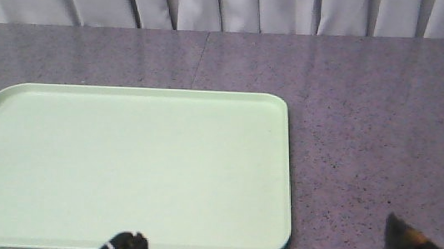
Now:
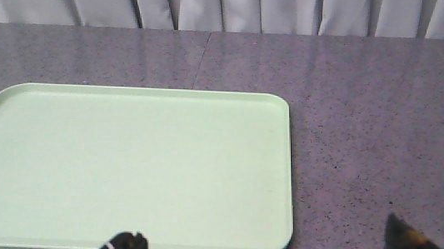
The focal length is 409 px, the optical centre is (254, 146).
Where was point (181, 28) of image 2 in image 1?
[179, 28]
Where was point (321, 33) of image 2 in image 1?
[319, 33]
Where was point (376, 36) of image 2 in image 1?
[375, 35]
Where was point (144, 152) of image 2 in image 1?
[143, 152]
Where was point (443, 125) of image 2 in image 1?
[442, 124]
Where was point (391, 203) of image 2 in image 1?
[389, 202]
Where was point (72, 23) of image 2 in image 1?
[70, 23]
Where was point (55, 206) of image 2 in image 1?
[53, 206]
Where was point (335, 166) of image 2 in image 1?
[333, 166]
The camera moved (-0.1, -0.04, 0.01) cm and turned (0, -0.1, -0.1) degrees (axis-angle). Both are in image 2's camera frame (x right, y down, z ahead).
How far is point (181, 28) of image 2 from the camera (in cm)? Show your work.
Match in image 1: (179, 28)
Lens distortion: small
Corrected for the turn = (179, 28) rotated by (0, 0.1, 0.1) degrees = (180, 28)
Disparity in x = 180 - 181 = -1 px, too small to triangulate
Depth by eye ≈ 73.7 cm
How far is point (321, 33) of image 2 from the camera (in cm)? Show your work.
Match in image 1: (319, 33)
Lens distortion: small
Corrected for the turn = (319, 33) rotated by (0, 0.1, 0.1) degrees = (320, 33)
Disparity in x = 320 - 321 = -1 px, too small to triangulate
Depth by eye ≈ 72.4 cm
